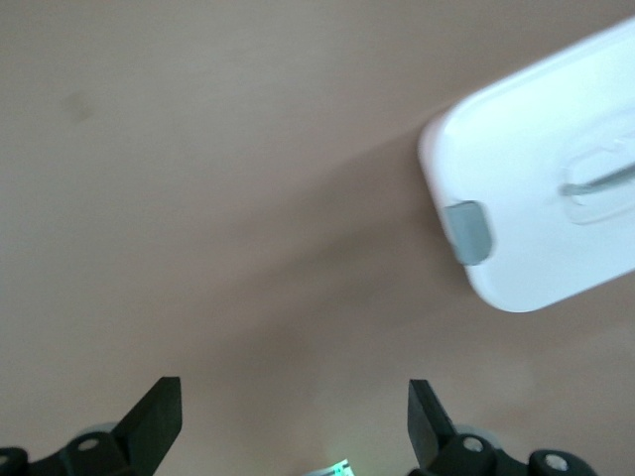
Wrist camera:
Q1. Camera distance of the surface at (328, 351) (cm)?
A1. The depth is 58.3 centimeters.

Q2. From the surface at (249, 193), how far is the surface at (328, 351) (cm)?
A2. approx 26.5 centimeters

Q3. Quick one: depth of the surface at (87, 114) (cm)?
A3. Looks like 45.6 centimeters.

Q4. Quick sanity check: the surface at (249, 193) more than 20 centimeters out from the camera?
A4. yes

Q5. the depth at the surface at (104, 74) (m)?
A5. Maybe 0.445 meters.

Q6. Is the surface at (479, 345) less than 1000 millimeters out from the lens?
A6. yes

